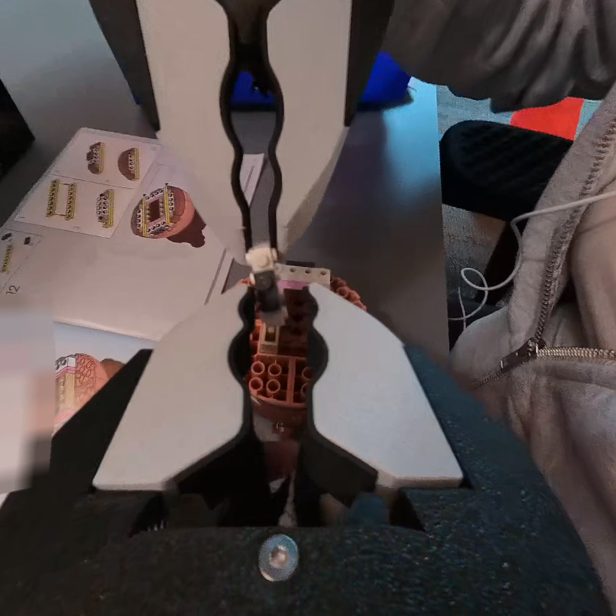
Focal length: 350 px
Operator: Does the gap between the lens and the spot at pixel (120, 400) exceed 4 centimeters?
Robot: Yep
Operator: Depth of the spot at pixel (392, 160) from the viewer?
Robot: 34.5 centimeters
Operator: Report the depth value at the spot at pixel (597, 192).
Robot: 17.8 centimeters
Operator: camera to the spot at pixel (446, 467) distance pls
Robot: 6.7 centimeters
